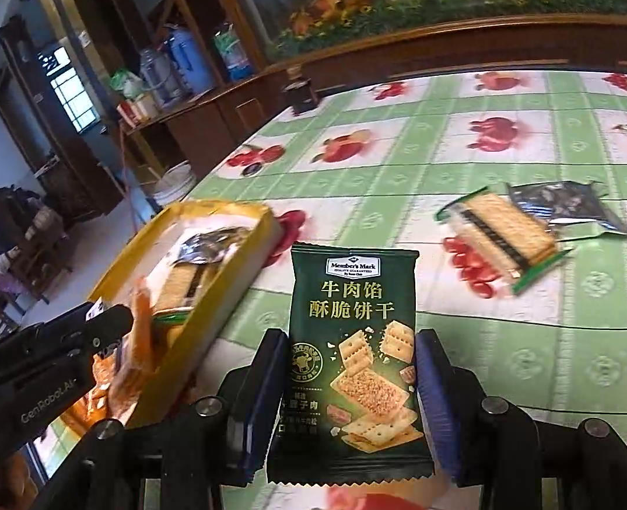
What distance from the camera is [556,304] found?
19.8 centimetres

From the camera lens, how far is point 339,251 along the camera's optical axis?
14.0 centimetres

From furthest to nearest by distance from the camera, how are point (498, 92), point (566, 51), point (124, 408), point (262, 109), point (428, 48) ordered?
1. point (262, 109)
2. point (428, 48)
3. point (566, 51)
4. point (498, 92)
5. point (124, 408)

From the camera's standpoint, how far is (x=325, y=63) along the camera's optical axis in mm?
1277

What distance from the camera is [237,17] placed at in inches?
50.29

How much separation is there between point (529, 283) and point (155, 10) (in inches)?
96.57

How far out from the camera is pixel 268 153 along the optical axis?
552 mm

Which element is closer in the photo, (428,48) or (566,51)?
(566,51)

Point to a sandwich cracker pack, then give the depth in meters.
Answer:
[503,241], 0.230 meters

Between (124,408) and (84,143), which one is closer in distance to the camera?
(124,408)

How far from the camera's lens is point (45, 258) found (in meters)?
2.674

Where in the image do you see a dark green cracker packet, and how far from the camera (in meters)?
[354,311], 0.125 meters

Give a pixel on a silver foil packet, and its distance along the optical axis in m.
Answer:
[567, 200], 0.223 m

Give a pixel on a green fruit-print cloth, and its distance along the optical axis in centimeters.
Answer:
(543, 346), 18.3 centimeters

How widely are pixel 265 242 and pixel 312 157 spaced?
0.193 meters

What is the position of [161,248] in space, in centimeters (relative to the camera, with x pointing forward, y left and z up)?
(44.8, 20.2, 0.8)

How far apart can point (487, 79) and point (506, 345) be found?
18.70 inches

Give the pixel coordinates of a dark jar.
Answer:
(301,95)

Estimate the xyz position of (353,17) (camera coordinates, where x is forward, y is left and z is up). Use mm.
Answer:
(1144, -132, 898)

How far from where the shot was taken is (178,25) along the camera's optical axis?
1.503m

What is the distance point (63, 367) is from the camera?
0.124 metres

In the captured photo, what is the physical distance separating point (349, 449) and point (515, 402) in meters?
0.125
